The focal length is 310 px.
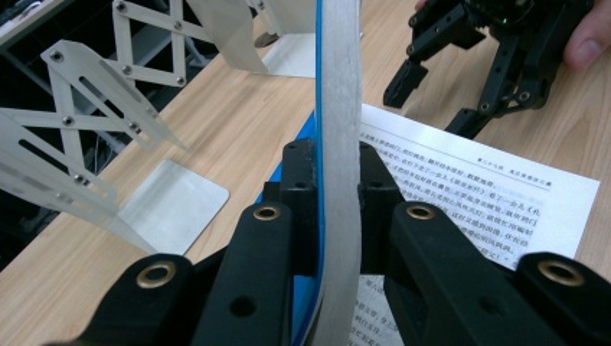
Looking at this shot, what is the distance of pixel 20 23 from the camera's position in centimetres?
115.7

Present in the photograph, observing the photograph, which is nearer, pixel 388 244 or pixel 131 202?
pixel 388 244

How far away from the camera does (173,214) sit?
316 millimetres

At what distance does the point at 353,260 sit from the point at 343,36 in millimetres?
60

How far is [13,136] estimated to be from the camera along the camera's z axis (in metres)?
0.272

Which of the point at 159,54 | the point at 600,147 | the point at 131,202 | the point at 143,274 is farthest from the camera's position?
the point at 159,54

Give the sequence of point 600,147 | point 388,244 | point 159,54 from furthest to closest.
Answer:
point 159,54, point 600,147, point 388,244

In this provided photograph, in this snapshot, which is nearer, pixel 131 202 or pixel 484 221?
pixel 484 221

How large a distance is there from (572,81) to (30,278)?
550mm

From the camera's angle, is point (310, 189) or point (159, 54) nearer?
point (310, 189)

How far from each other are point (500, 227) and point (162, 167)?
34.6 cm

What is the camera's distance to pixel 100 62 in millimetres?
288

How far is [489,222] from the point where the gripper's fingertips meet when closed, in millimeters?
118

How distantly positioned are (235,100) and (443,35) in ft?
0.858

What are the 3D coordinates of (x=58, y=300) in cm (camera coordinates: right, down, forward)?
(-24.3, 12.5, 30.5)

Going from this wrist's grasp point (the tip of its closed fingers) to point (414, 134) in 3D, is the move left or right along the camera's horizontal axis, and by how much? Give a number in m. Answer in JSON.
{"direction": "right", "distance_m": 0.061}

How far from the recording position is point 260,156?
322mm

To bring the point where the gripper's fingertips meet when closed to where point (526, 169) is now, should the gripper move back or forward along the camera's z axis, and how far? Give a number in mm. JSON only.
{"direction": "forward", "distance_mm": 68}

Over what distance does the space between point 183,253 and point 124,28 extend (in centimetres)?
23.2

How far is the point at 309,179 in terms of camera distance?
90 millimetres

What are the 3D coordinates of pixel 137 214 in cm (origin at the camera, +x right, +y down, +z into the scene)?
(-18.2, 4.4, 33.8)

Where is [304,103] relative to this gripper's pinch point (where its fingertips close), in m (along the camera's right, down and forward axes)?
(-0.011, -0.080, 0.236)

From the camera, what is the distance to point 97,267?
12.35 inches

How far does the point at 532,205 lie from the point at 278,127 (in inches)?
9.31

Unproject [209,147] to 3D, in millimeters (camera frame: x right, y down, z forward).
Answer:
(-112, -30, 364)

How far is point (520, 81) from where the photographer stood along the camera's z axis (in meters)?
0.188

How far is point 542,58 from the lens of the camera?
17.7 cm
